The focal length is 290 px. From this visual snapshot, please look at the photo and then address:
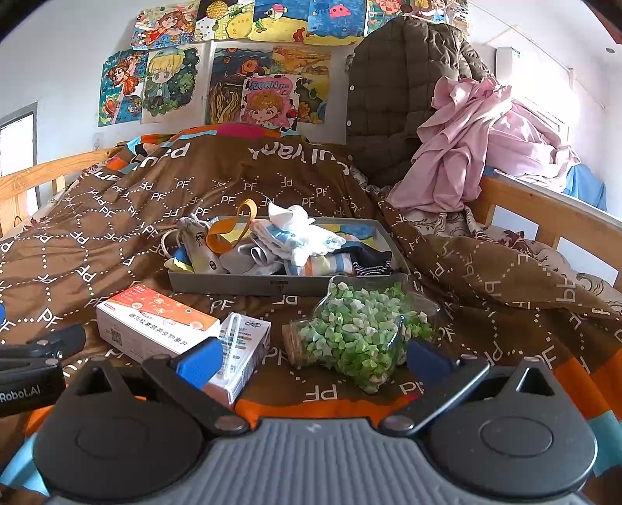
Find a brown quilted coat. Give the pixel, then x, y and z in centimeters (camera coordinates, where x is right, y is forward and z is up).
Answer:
(404, 97), at (28.1, 75.4, 53.8)

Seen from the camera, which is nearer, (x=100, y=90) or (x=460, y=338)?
(x=460, y=338)

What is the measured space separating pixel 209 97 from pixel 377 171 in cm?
80.0

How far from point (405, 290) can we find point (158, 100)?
1.29 m

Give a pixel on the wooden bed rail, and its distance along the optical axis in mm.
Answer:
(544, 222), 395 mm

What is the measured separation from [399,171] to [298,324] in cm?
68.9

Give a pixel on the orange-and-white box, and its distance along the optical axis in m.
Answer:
(156, 326), 0.255 m

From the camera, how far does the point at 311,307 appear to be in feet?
1.24

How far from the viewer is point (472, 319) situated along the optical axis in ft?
1.05

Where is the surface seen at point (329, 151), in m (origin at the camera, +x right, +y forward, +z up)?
(0.042, 0.791, 0.345)

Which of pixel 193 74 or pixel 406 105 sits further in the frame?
pixel 193 74

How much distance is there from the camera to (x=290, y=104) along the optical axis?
1107 mm

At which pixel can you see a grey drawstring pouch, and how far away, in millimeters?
(194, 239), 439 millimeters

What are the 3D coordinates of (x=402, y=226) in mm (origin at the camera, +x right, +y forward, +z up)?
(181, 571, 89)

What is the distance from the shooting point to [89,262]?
1.151ft

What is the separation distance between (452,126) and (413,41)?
0.41 metres

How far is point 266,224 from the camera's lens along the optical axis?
1.419 feet

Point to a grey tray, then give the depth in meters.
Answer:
(218, 286), 0.390 meters

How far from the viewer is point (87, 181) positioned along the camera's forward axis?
24.07 inches

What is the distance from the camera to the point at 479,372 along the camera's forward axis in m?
0.07

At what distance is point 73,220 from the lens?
1.273 ft

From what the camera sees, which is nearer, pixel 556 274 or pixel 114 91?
pixel 556 274

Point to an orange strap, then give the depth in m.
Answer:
(229, 229), 0.431 m
